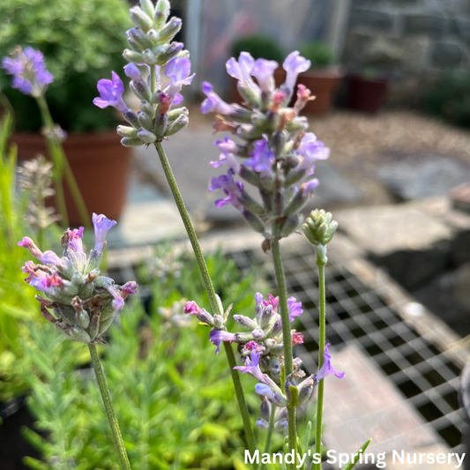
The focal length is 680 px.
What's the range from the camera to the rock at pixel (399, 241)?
1.65 metres

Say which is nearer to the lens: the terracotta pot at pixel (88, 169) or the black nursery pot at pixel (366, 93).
The terracotta pot

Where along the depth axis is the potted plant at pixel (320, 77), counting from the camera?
2.98 metres

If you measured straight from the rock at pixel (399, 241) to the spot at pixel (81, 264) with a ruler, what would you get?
1.04 metres

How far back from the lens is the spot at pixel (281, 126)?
0.75 metres

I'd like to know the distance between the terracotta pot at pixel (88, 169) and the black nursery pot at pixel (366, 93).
1.98 metres

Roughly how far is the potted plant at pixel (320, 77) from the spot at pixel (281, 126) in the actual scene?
2.33 metres

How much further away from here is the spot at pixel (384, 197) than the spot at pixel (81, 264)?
1.48 metres

